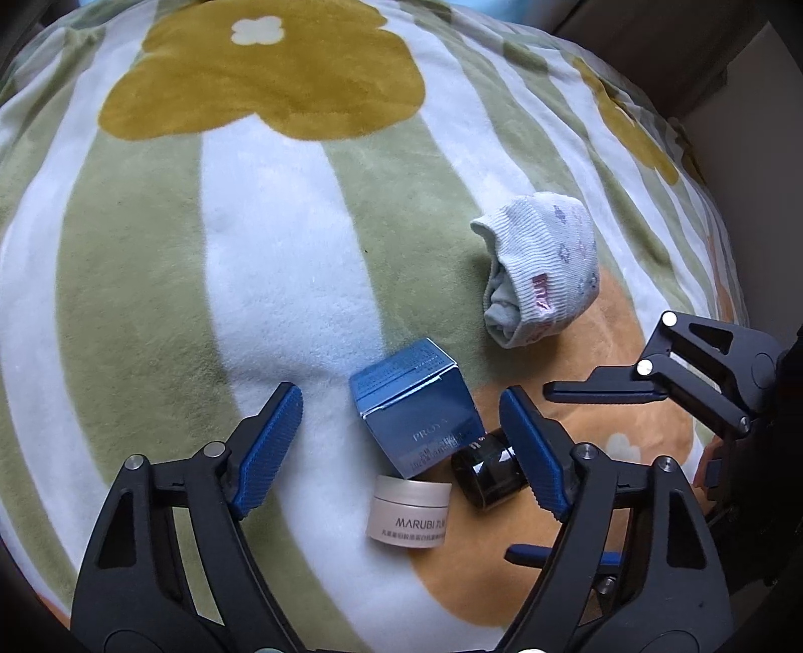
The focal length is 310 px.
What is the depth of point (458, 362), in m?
0.14
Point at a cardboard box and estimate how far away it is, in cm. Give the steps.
Location: (414, 400)
Edges: (371, 432), (464, 382)
Apparent size = √((464 − 371)² + (432 − 382)²) = 106 px
Actual size ≈ 3.7 cm
Distance from the camera = focal length × actual size ÷ apparent size = 310 × 3.7 ÷ 106 = 10.8 cm
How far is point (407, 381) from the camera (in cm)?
10.5
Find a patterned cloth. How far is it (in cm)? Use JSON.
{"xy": [241, 196], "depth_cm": 11.3}
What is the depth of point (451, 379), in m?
0.10
